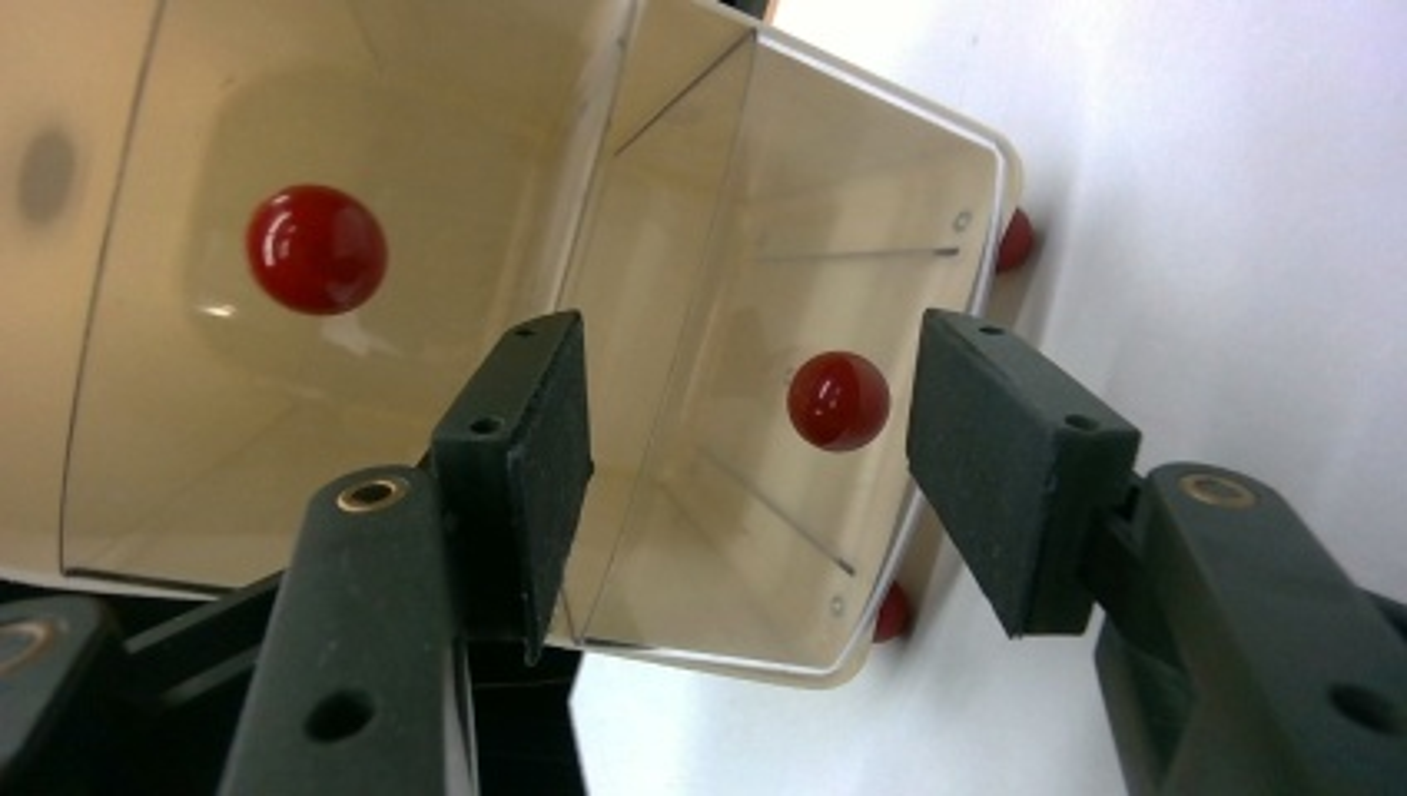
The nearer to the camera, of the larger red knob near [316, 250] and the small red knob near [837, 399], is the larger red knob.
